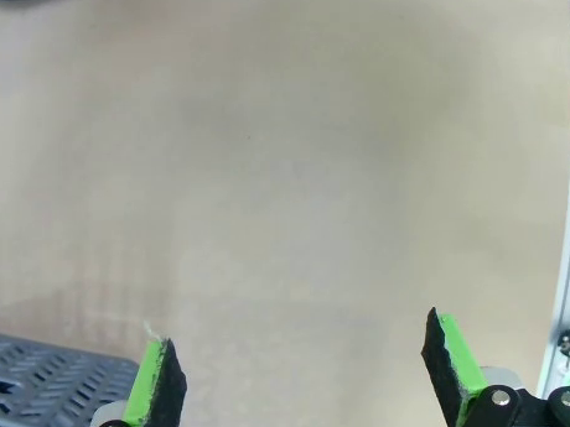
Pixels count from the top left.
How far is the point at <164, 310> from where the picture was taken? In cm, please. 29.2 centimetres
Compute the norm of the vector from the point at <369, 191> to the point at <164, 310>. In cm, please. 16.1 centimetres
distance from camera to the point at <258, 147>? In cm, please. 29.2 centimetres
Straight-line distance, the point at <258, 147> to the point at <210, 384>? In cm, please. 16.7 centimetres
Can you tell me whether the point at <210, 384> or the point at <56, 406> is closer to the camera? The point at <56, 406>
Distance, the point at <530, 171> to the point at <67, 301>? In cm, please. 35.5 centimetres
